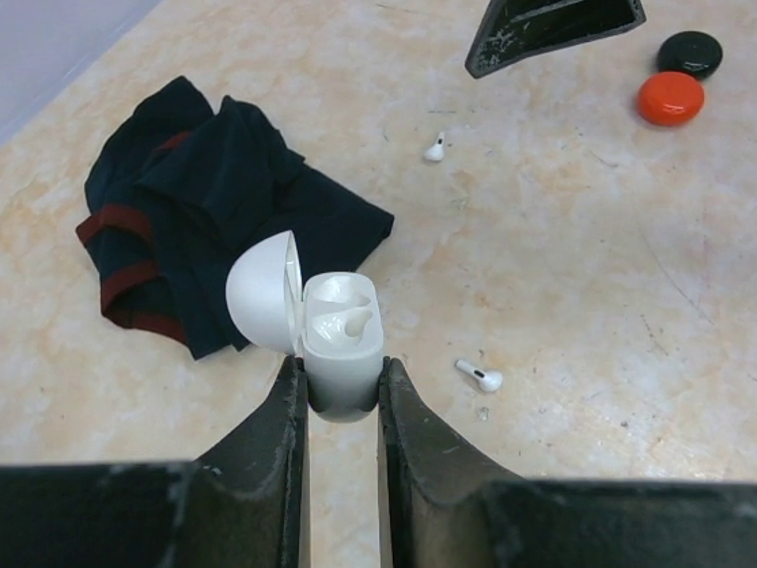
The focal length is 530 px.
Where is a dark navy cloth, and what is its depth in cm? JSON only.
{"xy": [190, 184], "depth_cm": 39.4}
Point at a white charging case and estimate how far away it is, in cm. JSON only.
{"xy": [326, 322], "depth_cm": 12.7}
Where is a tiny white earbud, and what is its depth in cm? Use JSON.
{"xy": [489, 378], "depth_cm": 35.6}
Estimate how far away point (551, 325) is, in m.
0.38
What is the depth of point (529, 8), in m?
0.23
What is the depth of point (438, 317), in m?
0.39
